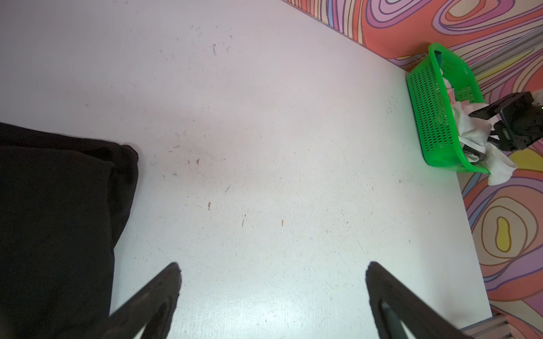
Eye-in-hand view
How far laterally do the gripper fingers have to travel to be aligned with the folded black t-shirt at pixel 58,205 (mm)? 196 mm to the left
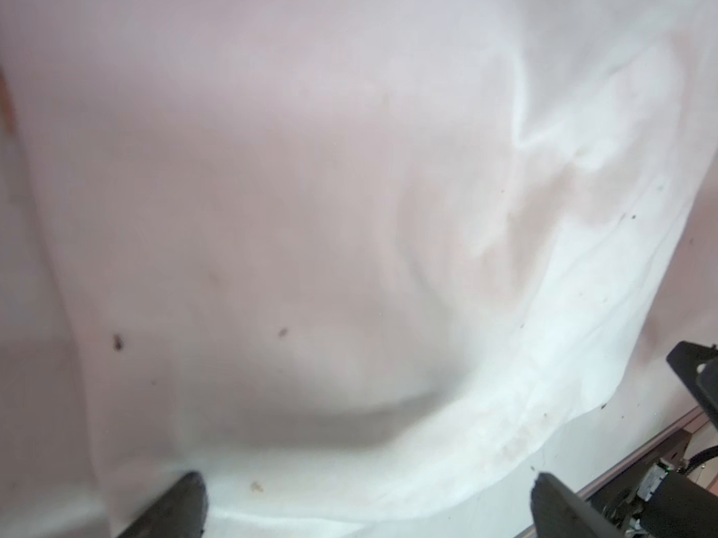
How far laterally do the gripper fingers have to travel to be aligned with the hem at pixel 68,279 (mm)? 59 mm to the left
